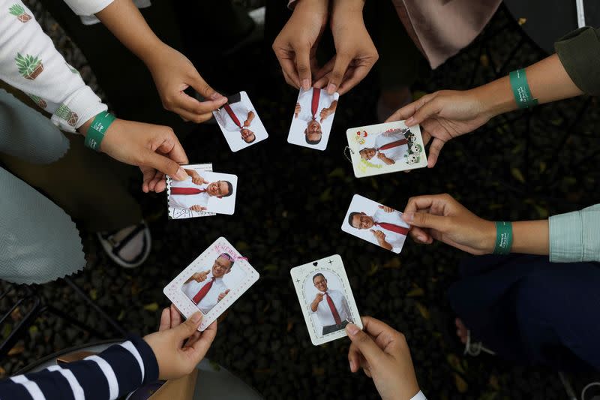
**Question:** the flip-flop sandal located at column 127, row 245 how wide
**Answer:** ~95 mm

**Question:** Between the green wristband located at column 98, row 130 and the flip-flop sandal located at column 127, row 245, how far is it?
**Answer:** ~368 mm

**Question:** I'd like to know the width of the green wristband located at column 98, row 130.
**Answer:** ~24 mm

